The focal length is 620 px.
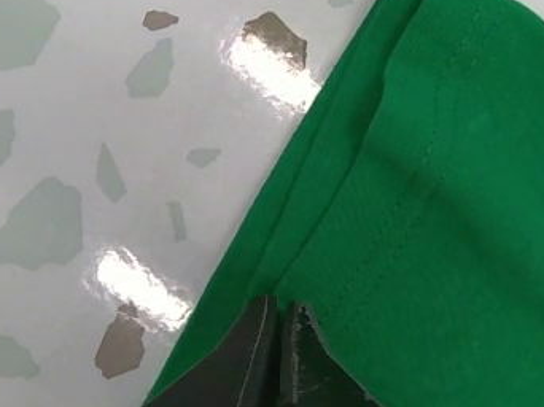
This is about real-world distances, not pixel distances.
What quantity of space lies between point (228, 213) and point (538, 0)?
0.320ft

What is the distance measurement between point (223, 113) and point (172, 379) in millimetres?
71

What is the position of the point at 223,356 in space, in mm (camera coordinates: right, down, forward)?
(-8, 26, 104)

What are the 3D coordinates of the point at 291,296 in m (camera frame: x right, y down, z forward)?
(0.005, 0.024, 0.159)

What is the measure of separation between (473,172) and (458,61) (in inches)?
1.11

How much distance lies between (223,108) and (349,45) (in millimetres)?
36

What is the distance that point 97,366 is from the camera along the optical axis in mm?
166

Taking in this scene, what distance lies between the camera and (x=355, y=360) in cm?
16.0

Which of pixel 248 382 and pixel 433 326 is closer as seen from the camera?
pixel 248 382

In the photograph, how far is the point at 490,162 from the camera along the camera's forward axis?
153 millimetres

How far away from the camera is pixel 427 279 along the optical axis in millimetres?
157

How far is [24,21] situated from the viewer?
163mm

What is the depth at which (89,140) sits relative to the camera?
16.3 centimetres

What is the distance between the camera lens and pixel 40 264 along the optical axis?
166 mm

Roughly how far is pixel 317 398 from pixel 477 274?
85 mm

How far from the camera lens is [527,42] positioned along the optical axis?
151 millimetres

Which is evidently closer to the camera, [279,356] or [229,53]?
[279,356]

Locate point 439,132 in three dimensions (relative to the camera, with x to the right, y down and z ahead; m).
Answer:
(0.042, -0.018, 0.153)

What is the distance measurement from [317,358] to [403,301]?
61 mm

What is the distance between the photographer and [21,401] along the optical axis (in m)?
0.167

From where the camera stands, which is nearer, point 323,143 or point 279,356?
point 279,356
